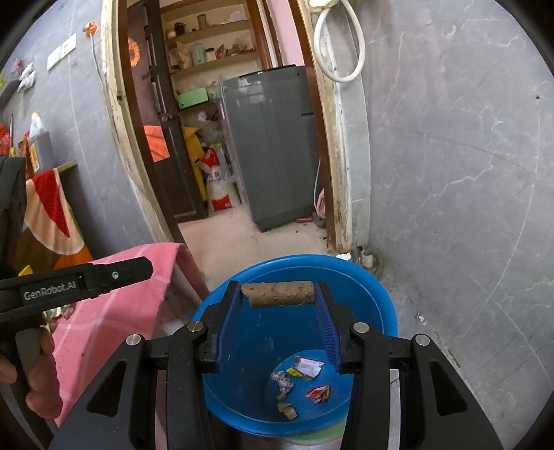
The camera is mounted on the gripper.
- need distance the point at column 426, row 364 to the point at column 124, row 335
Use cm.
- 22.8 cm
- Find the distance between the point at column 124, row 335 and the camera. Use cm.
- 14.8 cm
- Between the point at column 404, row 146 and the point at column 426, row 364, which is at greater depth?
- The point at column 404, row 146
